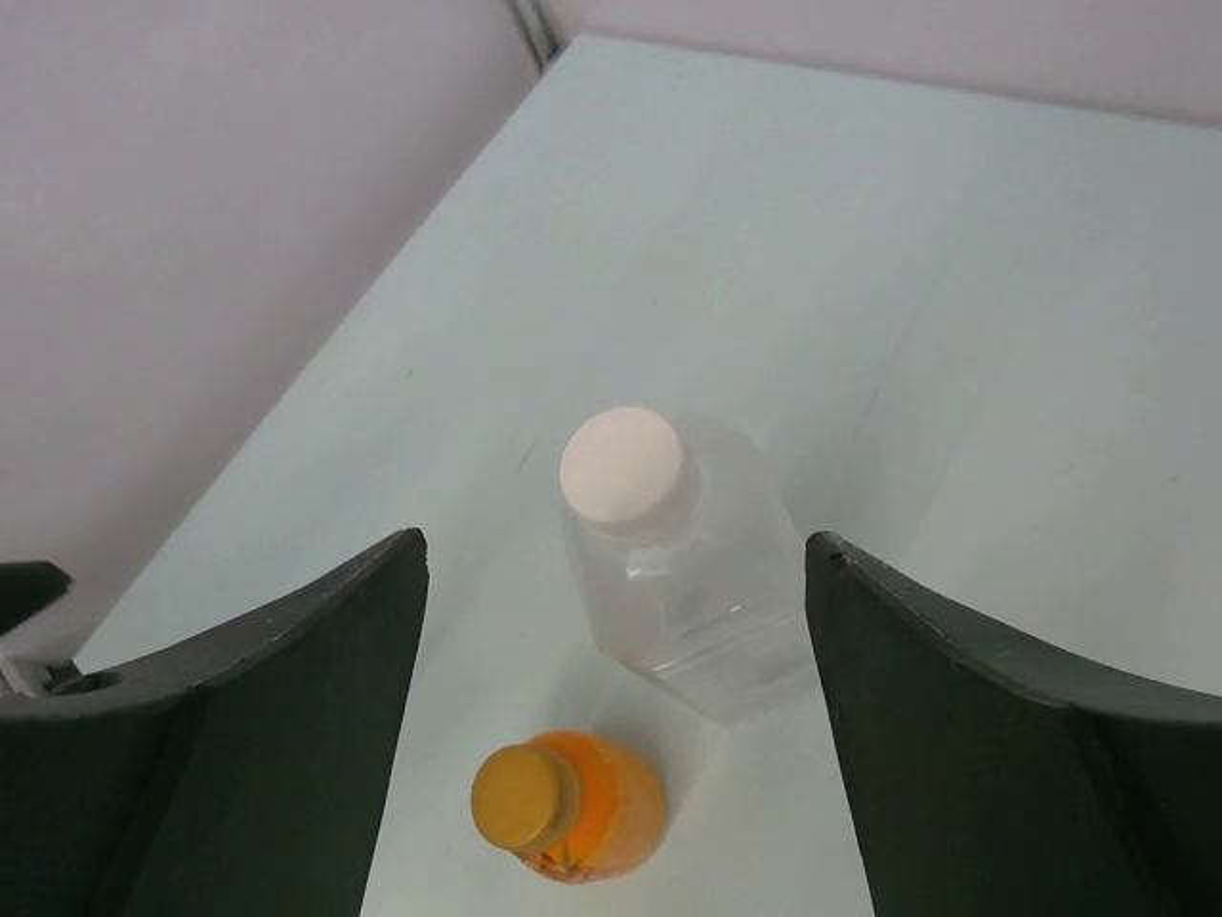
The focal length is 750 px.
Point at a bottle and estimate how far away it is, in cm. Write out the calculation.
Position in the image: (566, 801)
Edge pixels: (568, 732), (568, 881)
Apparent size = 881 - 732 = 149 px
Actual size ~ 6.1 cm
Distance from the camera = focal length * actual size / apparent size = 750 * 6.1 / 149 = 30.7 cm
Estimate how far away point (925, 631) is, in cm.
9.3
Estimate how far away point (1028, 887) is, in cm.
7.2
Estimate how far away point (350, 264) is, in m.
0.693
